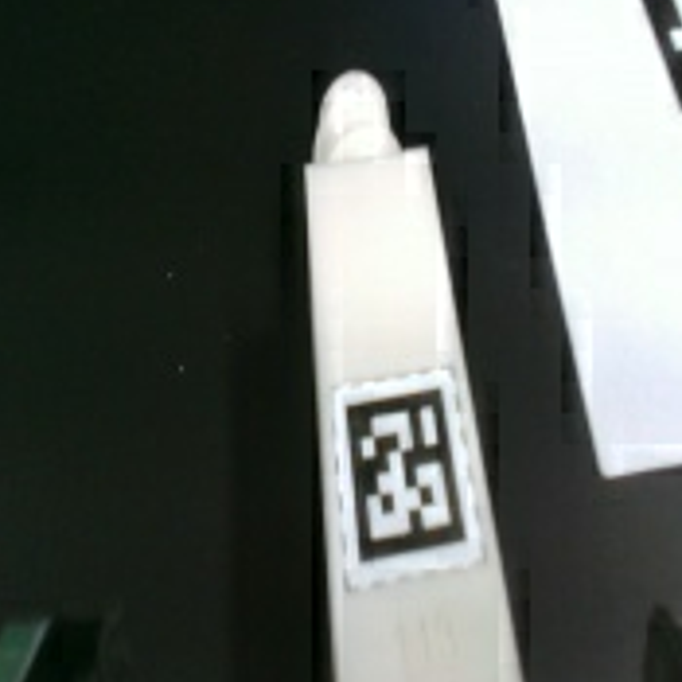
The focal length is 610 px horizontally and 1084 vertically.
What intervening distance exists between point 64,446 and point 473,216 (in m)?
0.120

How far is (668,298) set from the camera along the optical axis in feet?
0.566

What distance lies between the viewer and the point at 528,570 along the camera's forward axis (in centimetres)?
14.3

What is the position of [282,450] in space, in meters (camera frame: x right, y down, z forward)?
(-0.015, 0.016, 0.157)

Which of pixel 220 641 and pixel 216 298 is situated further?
pixel 216 298

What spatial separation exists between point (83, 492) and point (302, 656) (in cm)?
6.0

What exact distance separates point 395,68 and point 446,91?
1.8cm

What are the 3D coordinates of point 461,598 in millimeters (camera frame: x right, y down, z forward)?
(21, 26, 109)

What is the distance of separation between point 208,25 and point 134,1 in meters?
0.030

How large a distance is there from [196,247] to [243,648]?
74mm

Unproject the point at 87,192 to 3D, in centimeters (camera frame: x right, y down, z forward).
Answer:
(-7.9, -2.6, 19.3)

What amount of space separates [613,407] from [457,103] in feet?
0.256

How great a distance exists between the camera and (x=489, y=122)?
0.661ft

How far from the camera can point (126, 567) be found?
146 mm

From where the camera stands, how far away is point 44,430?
16.1 centimetres

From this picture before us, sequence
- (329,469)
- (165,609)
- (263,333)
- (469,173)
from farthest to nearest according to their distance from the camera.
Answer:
1. (469,173)
2. (263,333)
3. (165,609)
4. (329,469)

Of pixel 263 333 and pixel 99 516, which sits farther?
pixel 263 333

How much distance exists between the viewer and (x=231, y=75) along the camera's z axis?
21.3 centimetres

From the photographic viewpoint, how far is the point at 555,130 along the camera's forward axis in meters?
0.199

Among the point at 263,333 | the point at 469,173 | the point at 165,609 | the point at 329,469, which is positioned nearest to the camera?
the point at 329,469

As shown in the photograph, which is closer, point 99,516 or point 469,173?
point 99,516

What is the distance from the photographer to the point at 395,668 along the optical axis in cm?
10.4

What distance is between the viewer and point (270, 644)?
13.8 centimetres
